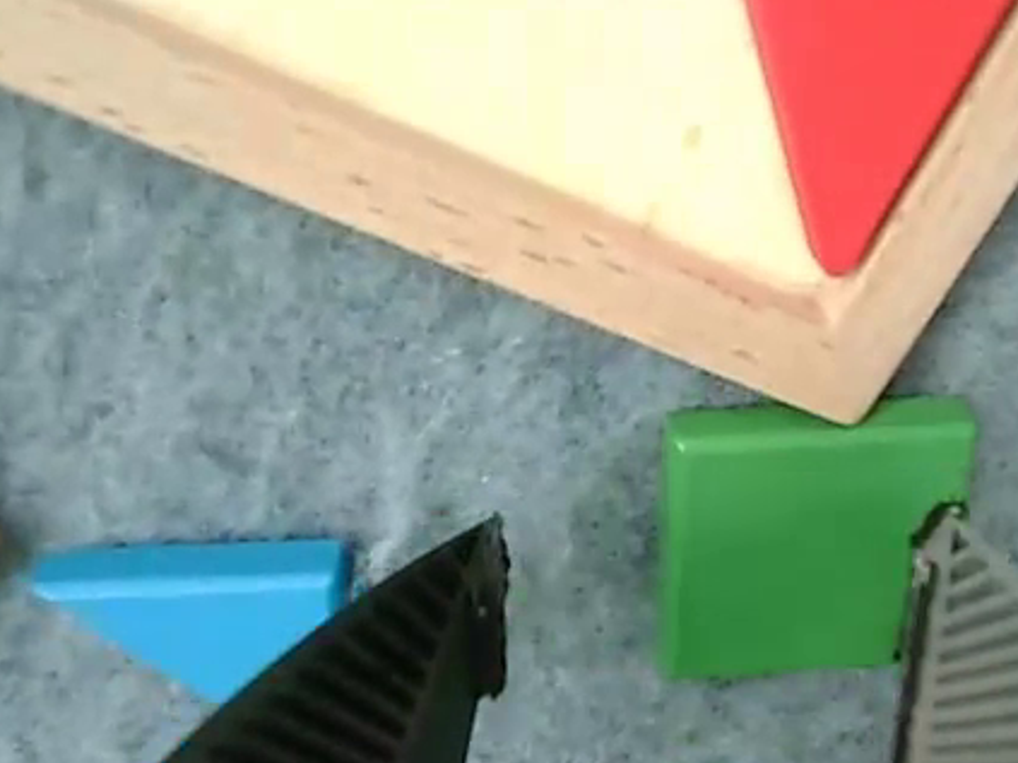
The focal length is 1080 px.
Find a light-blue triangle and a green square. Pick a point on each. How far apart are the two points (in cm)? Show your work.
Light-blue triangle: at (210, 612), depth ≈ 12.6 cm
Green square: at (792, 513), depth ≈ 12.5 cm
Difference across the image ≈ 6.8 cm
Depth difference = 12.6 - 12.5 = 0.1 cm
Straight-line distance = √(difference across the image² + depth difference²) = √(6.8² + 0.1²) = 6.8 cm
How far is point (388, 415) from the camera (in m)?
0.126
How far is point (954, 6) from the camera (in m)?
0.101
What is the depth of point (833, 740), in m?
0.156
